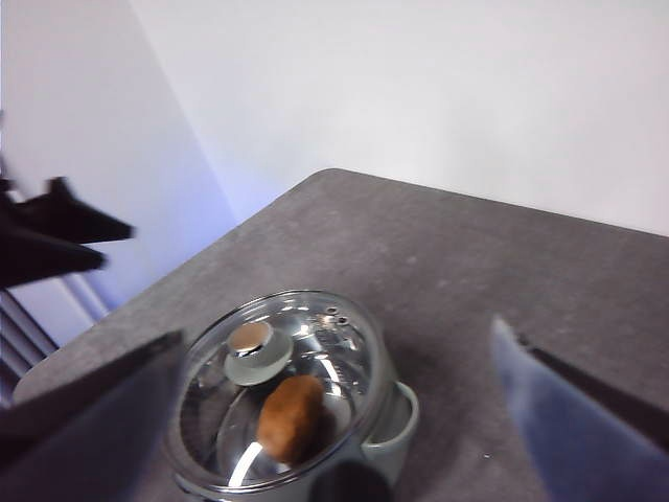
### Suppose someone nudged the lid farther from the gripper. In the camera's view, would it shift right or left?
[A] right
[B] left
B

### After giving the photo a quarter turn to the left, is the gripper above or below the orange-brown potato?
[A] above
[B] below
A

